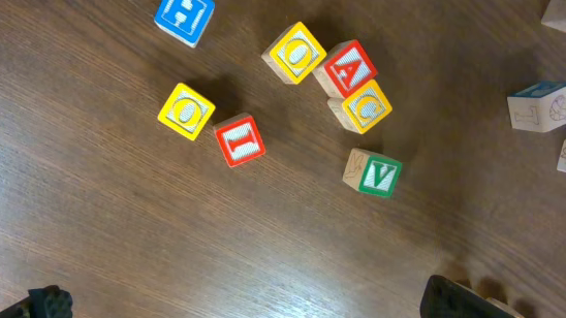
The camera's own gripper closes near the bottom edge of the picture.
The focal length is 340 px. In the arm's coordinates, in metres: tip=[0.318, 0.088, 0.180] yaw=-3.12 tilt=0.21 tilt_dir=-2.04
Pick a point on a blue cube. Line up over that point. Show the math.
Blue cube: pixel (184, 14)
Where the gripper would land: (212, 163)
Error right in the picture ~ -0.018 m
Error up in the picture ~ 0.106 m
Picture right, in the arm's axes = (cos(yaw), sin(yaw)) = (cos(-3.12), sin(-3.12)) = (-1.000, -0.022)
Picture up, in the arm's axes = (-sin(yaw), cos(yaw)) = (0.022, -1.000)
Move = error right * picture right + error up * picture up = -0.018 * (-1.000, -0.022) + 0.106 * (0.022, -1.000) = (0.020, -0.106) m
Goal = tip + move = (0.318, 0.088) + (0.020, -0.106) = (0.338, -0.018) m
Length of the move = sqrt(0.020**2 + (-0.106)**2) = 0.108 m
Already lined up (within 0.02 m)? 0.108 >= 0.02, so no
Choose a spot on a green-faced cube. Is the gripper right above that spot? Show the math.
Green-faced cube: pixel (372, 172)
Where the gripper would land: (212, 163)
Error right in the picture ~ 0.125 m
Error up in the picture ~ -0.002 m
Picture right, in the arm's axes = (cos(yaw), sin(yaw)) = (cos(-3.12), sin(-3.12)) = (-1.000, -0.022)
Picture up, in the arm's axes = (-sin(yaw), cos(yaw)) = (0.022, -1.000)
Move = error right * picture right + error up * picture up = 0.125 * (-1.000, -0.022) + (-0.002) * (0.022, -1.000) = (-0.125, -0.001) m
Goal = tip + move = (0.318, 0.088) + (-0.125, -0.001) = (0.193, 0.087) m
Length of the move = sqrt((-0.125)**2 + (-0.001)**2) = 0.125 m
Lined up (within 0.02 m)? 0.125 >= 0.02, so no
